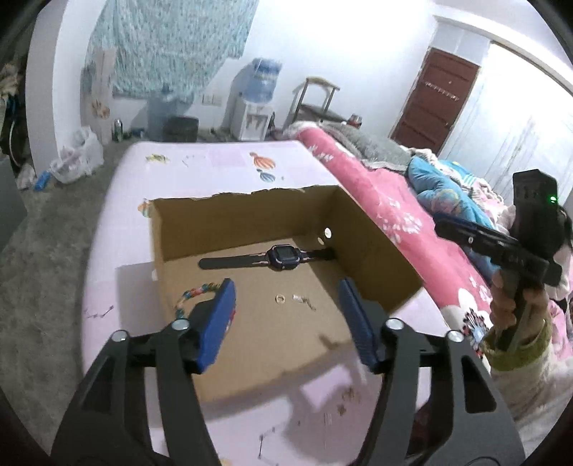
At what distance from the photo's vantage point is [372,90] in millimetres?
2103

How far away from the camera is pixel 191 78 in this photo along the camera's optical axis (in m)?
1.344

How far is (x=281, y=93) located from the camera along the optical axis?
1.780m

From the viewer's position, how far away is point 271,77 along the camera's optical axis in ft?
4.771

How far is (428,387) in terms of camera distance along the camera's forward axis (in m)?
0.234

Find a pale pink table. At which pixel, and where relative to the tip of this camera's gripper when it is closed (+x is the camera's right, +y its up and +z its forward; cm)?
(222, 157), offset (-17.3, 22.1, 41.5)

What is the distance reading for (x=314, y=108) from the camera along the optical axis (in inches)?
73.27

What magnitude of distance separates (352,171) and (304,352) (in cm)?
52.0

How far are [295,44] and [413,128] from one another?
192.6cm

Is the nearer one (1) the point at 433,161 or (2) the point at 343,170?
(2) the point at 343,170

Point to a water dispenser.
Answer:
[256,104]

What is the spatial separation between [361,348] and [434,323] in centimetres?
37.8

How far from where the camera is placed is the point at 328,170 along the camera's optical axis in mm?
643

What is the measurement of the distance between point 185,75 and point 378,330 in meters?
1.952

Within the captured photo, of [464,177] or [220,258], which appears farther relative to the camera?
[464,177]

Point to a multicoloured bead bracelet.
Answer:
[194,293]

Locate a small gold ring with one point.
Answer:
(279,298)

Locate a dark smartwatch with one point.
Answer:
(282, 255)

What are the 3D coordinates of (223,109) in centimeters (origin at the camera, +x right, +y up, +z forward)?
(-56.9, 105.2, 168.7)

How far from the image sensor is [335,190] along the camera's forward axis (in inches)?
14.33

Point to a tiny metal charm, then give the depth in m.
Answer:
(303, 300), 0.309 m

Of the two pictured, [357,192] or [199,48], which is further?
[199,48]

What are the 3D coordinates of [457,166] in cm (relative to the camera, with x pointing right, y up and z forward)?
(111.8, 40.6, 108.9)
